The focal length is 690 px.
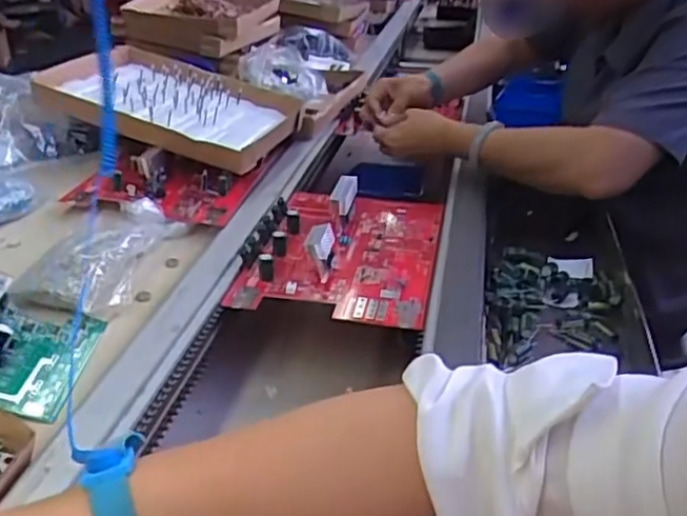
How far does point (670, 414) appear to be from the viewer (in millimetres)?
300

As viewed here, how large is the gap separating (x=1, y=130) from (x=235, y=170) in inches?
12.89

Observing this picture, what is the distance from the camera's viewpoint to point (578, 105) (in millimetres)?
1017

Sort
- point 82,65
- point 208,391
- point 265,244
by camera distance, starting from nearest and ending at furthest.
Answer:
1. point 208,391
2. point 265,244
3. point 82,65

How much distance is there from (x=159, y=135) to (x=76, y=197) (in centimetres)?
13.4

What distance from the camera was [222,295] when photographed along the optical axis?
0.687m

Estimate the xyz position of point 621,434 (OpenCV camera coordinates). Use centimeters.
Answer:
(12.4, 7.9, 30.8)

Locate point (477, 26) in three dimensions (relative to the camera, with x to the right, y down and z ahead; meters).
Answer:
(0.418, -0.723, 2.153)

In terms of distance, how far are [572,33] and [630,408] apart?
3.018 ft

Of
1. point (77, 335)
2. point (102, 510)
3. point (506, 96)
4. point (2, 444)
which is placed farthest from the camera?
point (506, 96)

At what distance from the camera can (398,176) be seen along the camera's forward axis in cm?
106.9

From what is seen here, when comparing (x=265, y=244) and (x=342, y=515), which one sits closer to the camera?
(x=342, y=515)

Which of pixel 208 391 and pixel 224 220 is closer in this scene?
pixel 208 391

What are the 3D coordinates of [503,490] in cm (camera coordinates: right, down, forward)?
(7.7, 11.2, 33.2)

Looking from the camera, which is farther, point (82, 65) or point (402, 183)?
point (402, 183)

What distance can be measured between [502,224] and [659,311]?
32.1cm

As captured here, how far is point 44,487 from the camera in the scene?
46.3cm

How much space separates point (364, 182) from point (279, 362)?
0.409 metres

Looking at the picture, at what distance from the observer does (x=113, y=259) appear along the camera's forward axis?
695mm

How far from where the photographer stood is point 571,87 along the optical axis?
1.042 m

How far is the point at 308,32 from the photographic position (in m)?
1.546

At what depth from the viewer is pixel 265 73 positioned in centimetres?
121.8

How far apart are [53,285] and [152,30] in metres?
0.792
